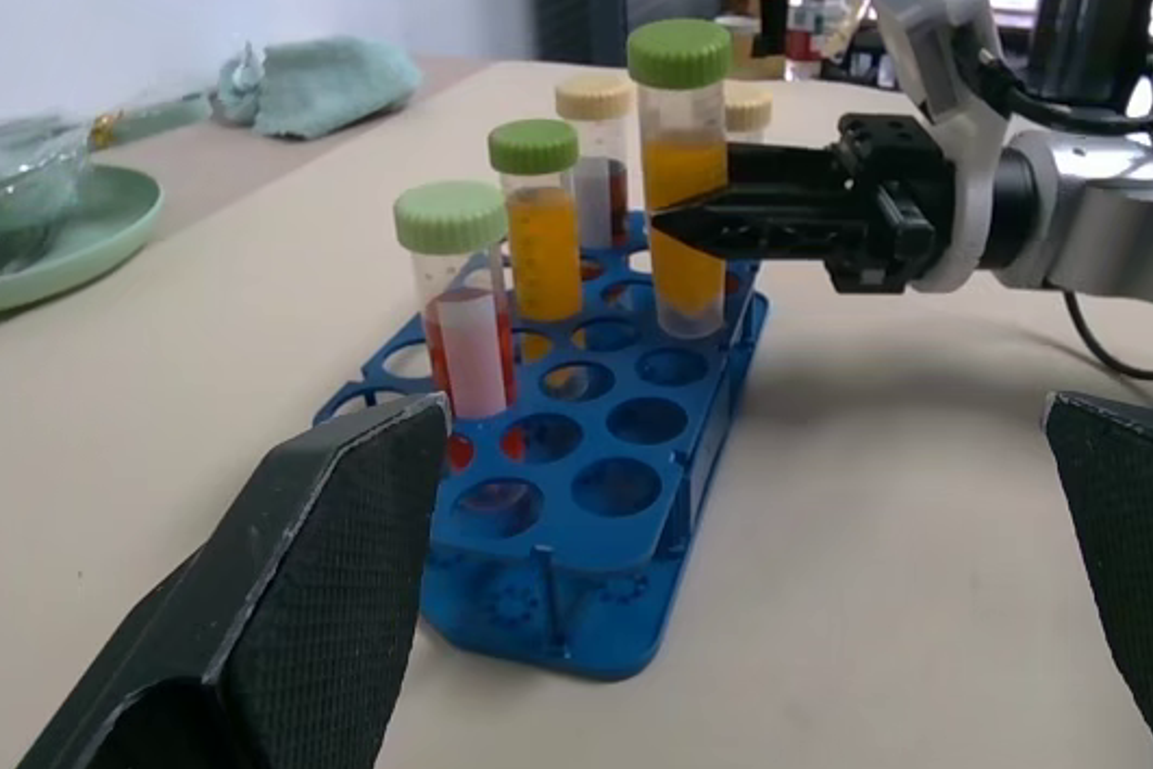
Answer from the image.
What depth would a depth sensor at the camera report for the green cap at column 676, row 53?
Approximately 26.9 centimetres
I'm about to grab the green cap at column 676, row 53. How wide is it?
Approximately 3.3 centimetres
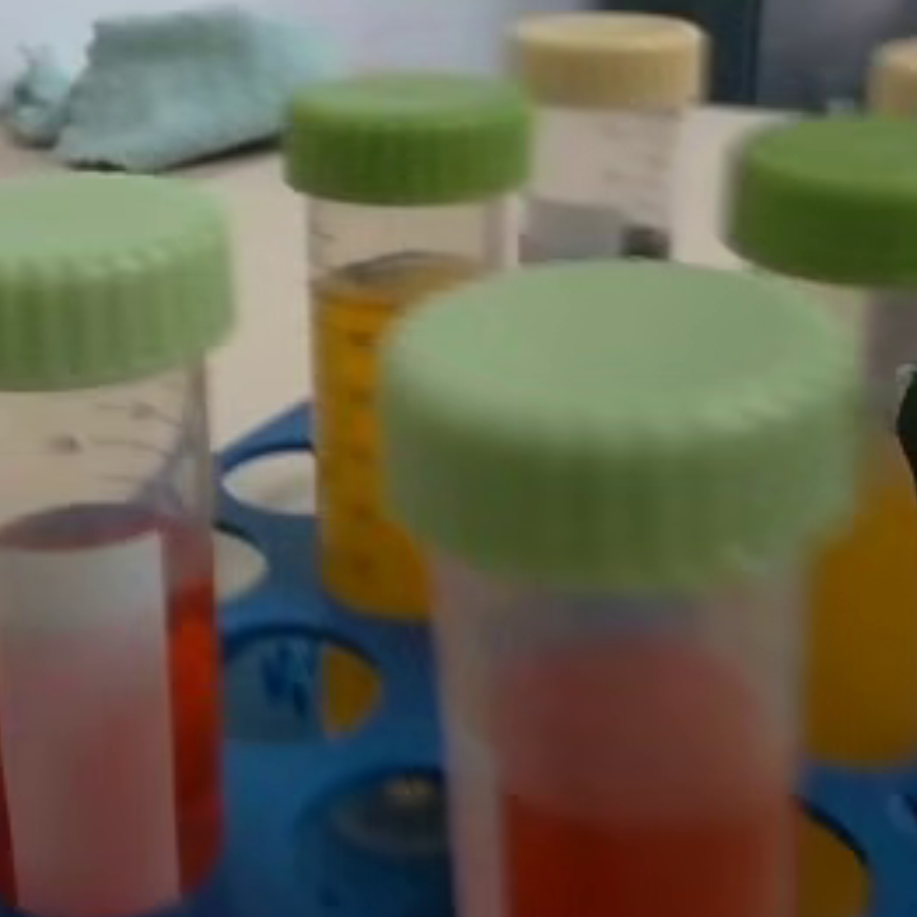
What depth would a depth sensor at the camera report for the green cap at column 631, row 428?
Approximately 9.4 centimetres
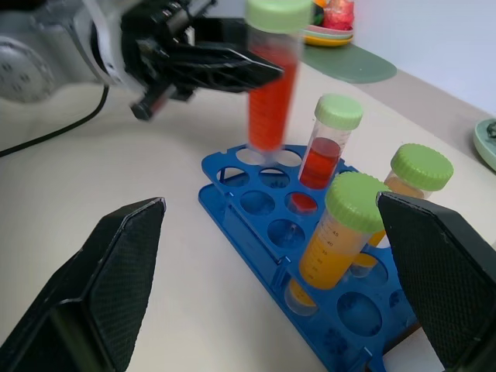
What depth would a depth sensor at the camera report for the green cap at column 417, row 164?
Approximately 18.4 centimetres
